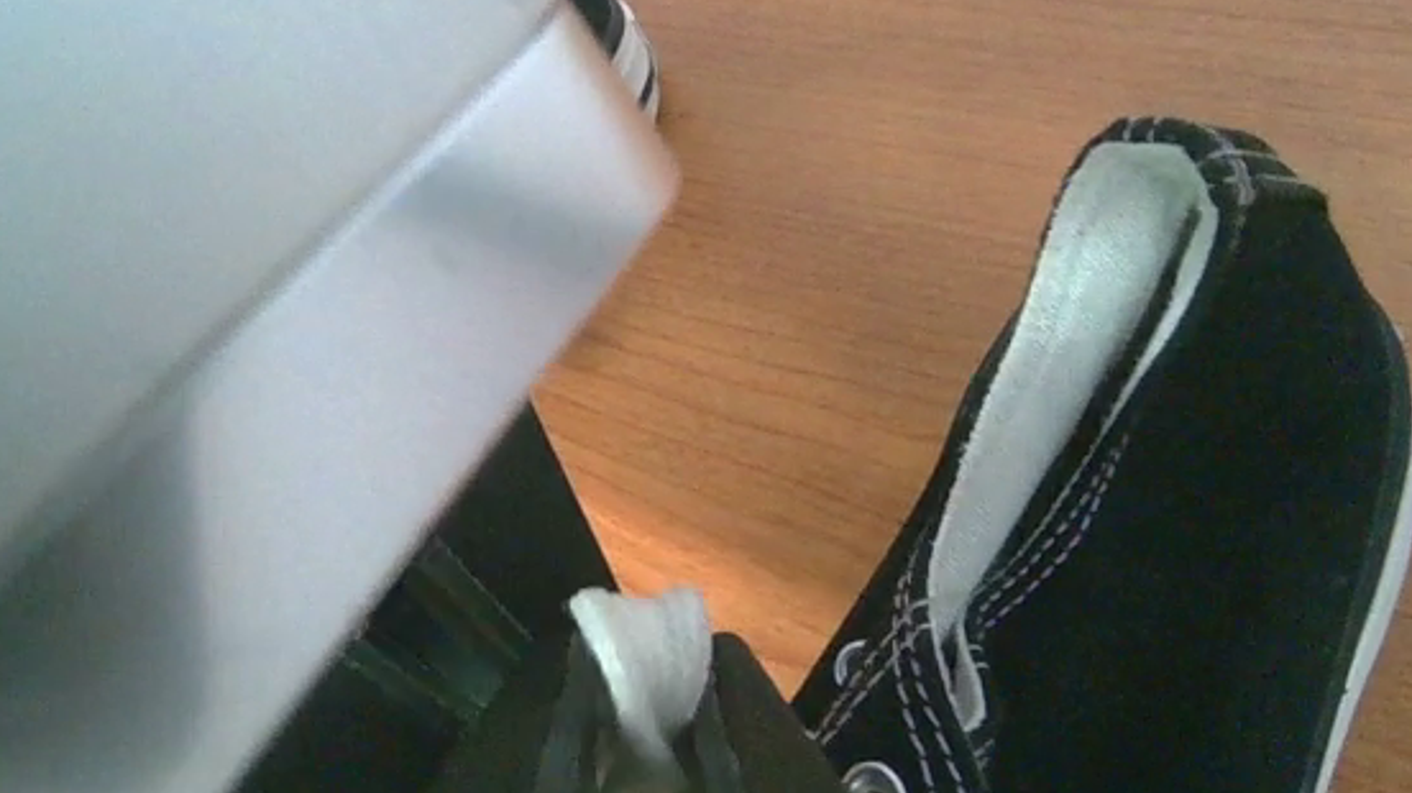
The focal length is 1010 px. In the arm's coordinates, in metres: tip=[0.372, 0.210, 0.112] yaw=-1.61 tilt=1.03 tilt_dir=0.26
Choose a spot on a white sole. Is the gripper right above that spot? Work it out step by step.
White sole: pixel (1385, 612)
Going straight down, the gripper lands at: (633, 685)
Gap right in the picture ≈ 0.078 m
Gap up in the picture ≈ 0.020 m
Picture right, in the arm's axes = (cos(yaw), sin(yaw)) = (cos(-1.61), sin(-1.61)) = (-0.039, -0.999)
Picture up, in the arm's axes = (-sin(yaw), cos(yaw)) = (0.999, -0.039)
Move = gap right * picture right + gap up * picture up = 0.078 * (-0.039, -0.999) + 0.020 * (0.999, -0.039) = (0.017, -0.079) m
Target = tip + move = (0.372, 0.210) + (0.017, -0.079) = (0.389, 0.131) m
Distance to move = sqrt(0.017^2 + (-0.079)^2) = 0.081 m
Lined up (within 0.02 m)? 0.081 >= 0.02, so no
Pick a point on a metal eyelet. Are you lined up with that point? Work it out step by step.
Metal eyelet: pixel (853, 651)
Going straight down, the gripper lands at: (633, 685)
Gap right in the picture ≈ 0.007 m
Gap up in the picture ≈ 0.013 m
Picture right, in the arm's axes = (cos(yaw), sin(yaw)) = (cos(-1.61), sin(-1.61)) = (-0.039, -0.999)
Picture up, in the arm's axes = (-sin(yaw), cos(yaw)) = (0.999, -0.039)
Move = gap right * picture right + gap up * picture up = 0.007 * (-0.039, -0.999) + 0.013 * (0.999, -0.039) = (0.013, -0.007) m
Target = tip + move = (0.372, 0.210) + (0.013, -0.007) = (0.385, 0.203) m
Distance to move = sqrt(0.013^2 + (-0.007)^2) = 0.015 m
Lined up (within 0.02 m)? 0.015 < 0.02, so yes
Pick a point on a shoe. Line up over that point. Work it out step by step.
Shoe: pixel (1085, 697)
Going straight down, the gripper lands at: (633, 685)
Gap right in the picture ≈ 0.037 m
Gap up in the picture ≈ 0.007 m
Picture right, in the arm's axes = (cos(yaw), sin(yaw)) = (cos(-1.61), sin(-1.61)) = (-0.039, -0.999)
Picture up, in the arm's axes = (-sin(yaw), cos(yaw)) = (0.999, -0.039)
Move = gap right * picture right + gap up * picture up = 0.037 * (-0.039, -0.999) + 0.007 * (0.999, -0.039) = (0.006, -0.037) m
Target = tip + move = (0.372, 0.210) + (0.006, -0.037) = (0.378, 0.173) m
Distance to move = sqrt(0.006^2 + (-0.037)^2) = 0.037 m
Lined up to begin with (within 0.02 m)? 0.037 >= 0.02, so no
